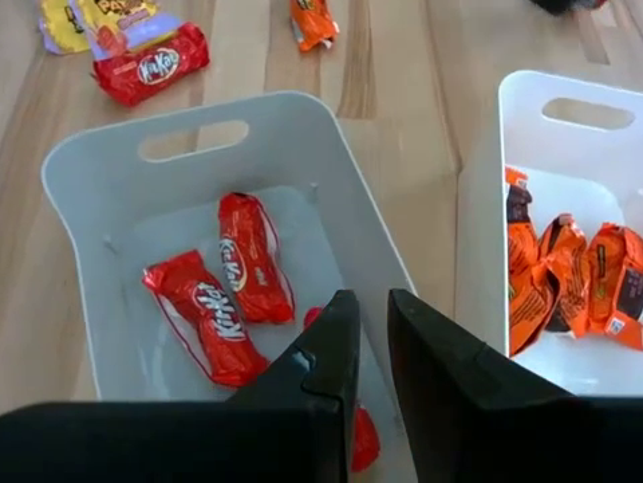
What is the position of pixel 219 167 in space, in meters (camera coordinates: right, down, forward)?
(-0.059, -0.043, 0.255)

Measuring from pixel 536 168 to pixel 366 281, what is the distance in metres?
0.173

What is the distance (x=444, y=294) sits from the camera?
272 millimetres

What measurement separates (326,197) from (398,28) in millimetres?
202

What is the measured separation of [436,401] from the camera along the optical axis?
0.073 m

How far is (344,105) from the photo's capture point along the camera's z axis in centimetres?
33.0

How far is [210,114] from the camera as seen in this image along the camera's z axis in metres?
0.222

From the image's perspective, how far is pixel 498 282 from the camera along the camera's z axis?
0.196 metres

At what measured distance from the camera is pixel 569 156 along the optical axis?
29.7 centimetres

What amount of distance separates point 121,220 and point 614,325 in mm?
292

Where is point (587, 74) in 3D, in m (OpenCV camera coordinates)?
(0.233, -0.146, 0.369)

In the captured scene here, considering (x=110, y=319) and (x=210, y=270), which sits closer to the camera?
(x=110, y=319)

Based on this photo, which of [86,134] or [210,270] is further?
[210,270]

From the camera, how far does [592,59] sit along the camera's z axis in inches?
14.89

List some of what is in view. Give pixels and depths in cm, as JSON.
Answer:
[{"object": "white tray", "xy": [127, 160], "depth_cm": 22.7}]

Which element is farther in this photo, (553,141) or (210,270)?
(553,141)

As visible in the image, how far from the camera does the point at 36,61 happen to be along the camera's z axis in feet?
1.056

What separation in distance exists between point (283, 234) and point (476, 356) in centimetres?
21.3
